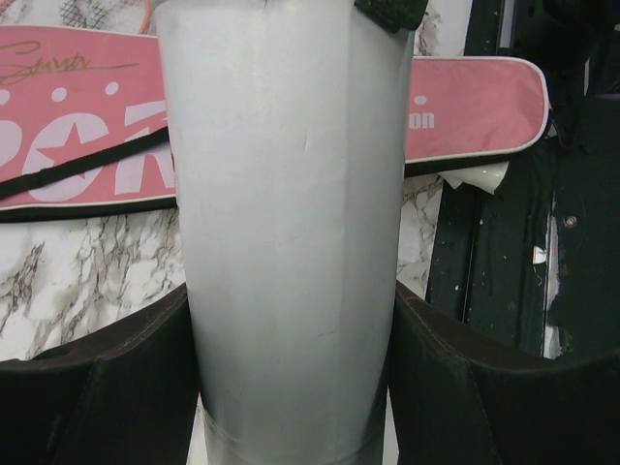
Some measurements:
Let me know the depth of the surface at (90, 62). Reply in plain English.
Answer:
Seen from the camera, the surface at (90, 62) lies at a depth of 41 cm.
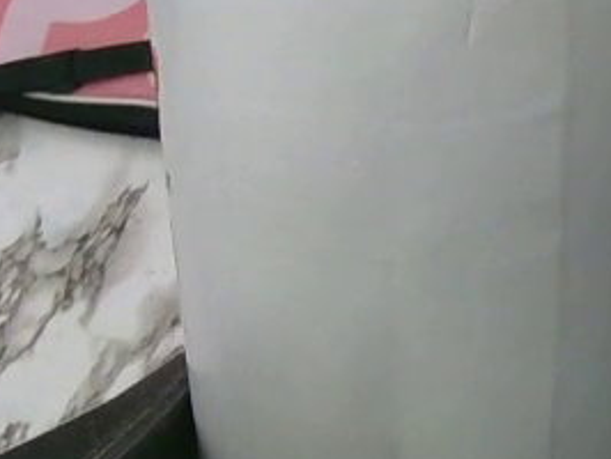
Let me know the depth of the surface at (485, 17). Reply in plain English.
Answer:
Seen from the camera, the surface at (485, 17) lies at a depth of 7 cm.
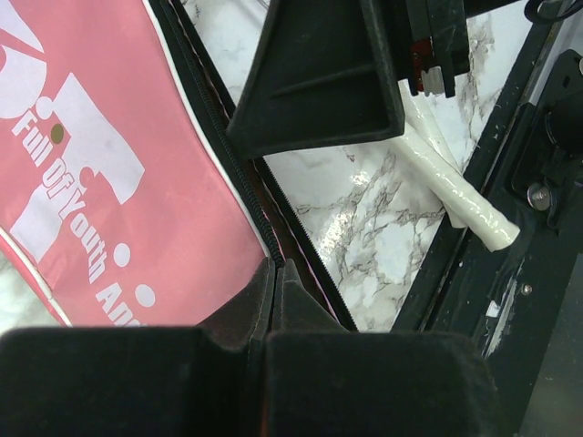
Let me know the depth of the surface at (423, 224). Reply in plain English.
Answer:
Seen from the camera, the surface at (423, 224) lies at a depth of 34 cm.
